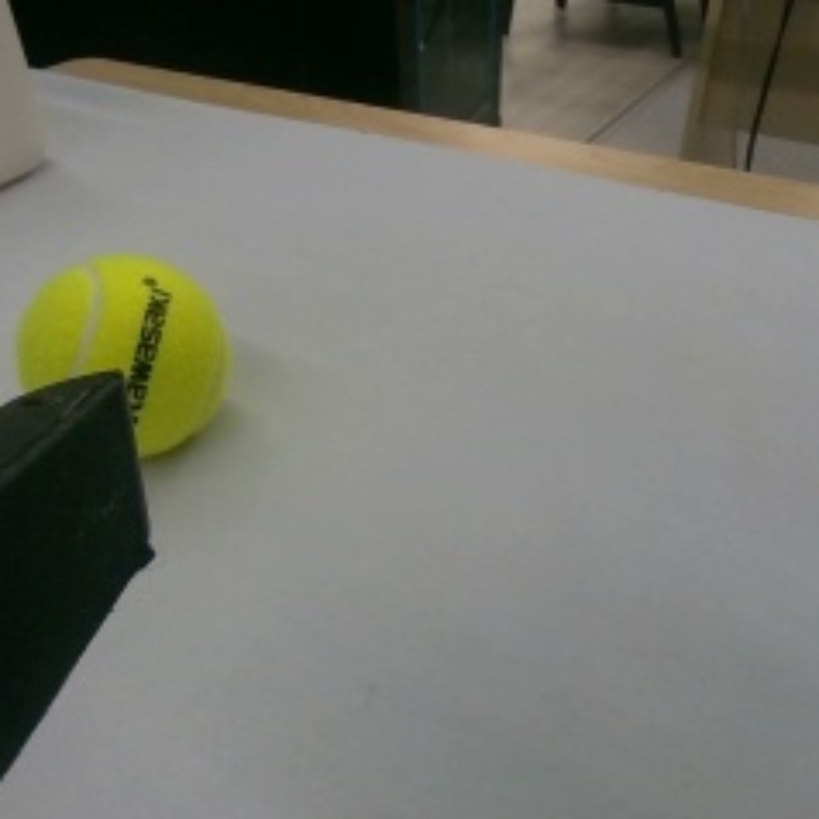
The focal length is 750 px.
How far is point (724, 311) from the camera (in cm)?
32.2
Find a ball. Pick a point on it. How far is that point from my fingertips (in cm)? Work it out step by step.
Where the fingertips would meet: at (501, 456), depth ~ 11.2 cm
Ball: at (125, 352), depth ~ 22.1 cm
Forward = object depth - fingertip depth = 22.1 - 11.2 = 10.9 cm
Right of the fingertips ~ -10.2 cm
Down from the fingertips ~ -2.4 cm
Distance = sqrt(forward**2 + right**2 + down**2) = sqrt(10.9**2 + (-10.2)**2 + (-2.4)**2) = 15.1 cm
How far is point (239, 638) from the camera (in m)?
0.204
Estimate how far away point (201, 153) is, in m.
0.470
